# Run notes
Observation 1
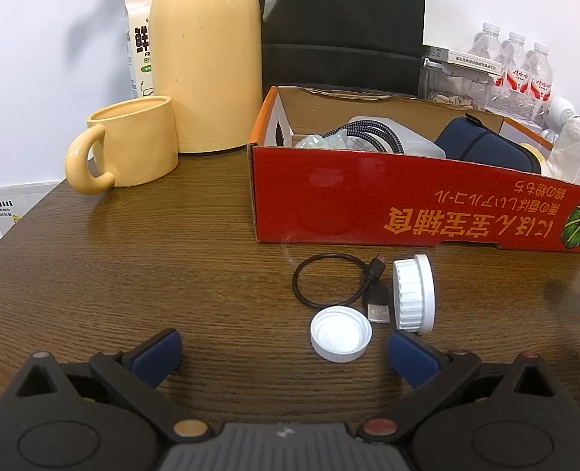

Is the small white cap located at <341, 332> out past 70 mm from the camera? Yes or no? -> Yes.
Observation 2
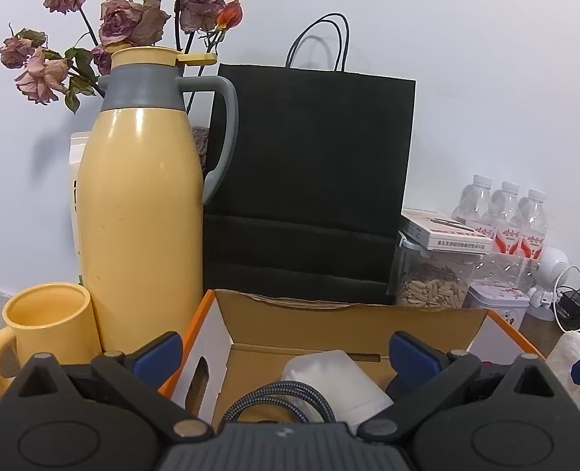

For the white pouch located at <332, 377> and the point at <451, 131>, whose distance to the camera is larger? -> point at <451, 131>
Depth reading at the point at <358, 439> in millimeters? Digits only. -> 55
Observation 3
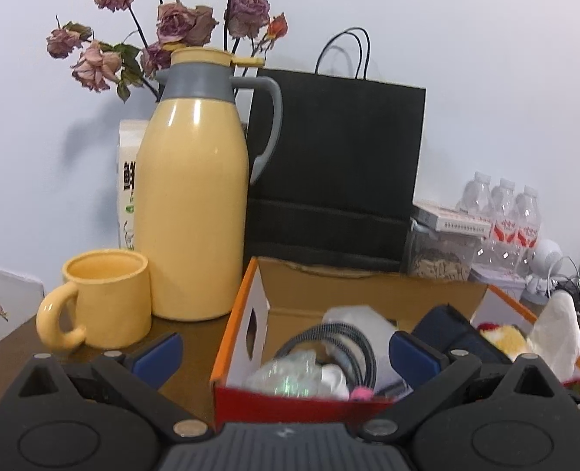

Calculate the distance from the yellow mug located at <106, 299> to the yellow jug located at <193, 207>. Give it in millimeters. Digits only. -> 131
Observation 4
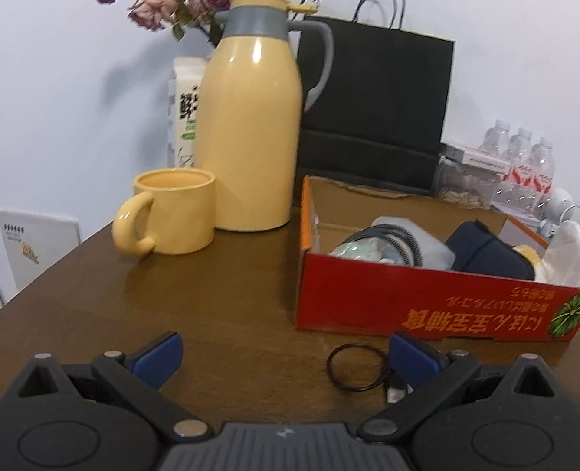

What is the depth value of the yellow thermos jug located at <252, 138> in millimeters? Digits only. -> 375
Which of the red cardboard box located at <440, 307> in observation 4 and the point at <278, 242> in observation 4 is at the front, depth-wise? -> red cardboard box located at <440, 307> in observation 4
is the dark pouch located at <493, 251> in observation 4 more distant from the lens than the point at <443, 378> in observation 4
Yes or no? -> Yes.
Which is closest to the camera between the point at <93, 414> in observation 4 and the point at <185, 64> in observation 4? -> point at <93, 414> in observation 4
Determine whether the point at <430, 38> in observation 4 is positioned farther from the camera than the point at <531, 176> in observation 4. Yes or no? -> No.
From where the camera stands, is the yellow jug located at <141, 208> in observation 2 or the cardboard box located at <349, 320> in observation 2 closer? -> yellow jug
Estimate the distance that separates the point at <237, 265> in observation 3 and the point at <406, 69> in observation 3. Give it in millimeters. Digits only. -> 459
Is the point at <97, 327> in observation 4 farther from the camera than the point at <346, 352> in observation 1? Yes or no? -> Yes.
